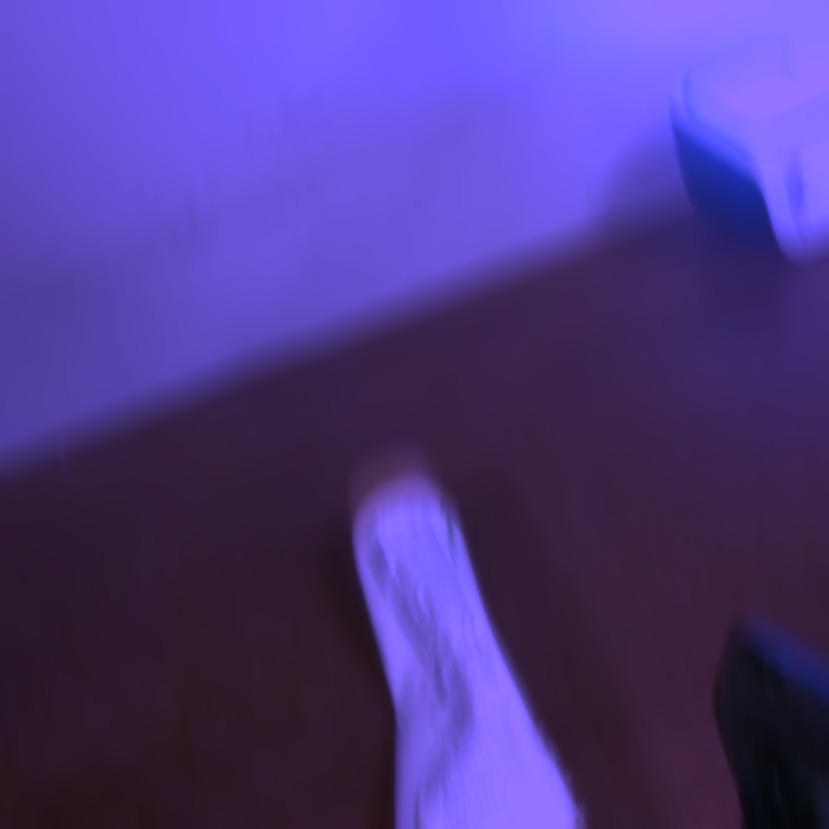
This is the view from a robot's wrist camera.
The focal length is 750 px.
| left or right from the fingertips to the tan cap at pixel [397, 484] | right |
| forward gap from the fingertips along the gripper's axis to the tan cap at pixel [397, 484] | 21 cm |
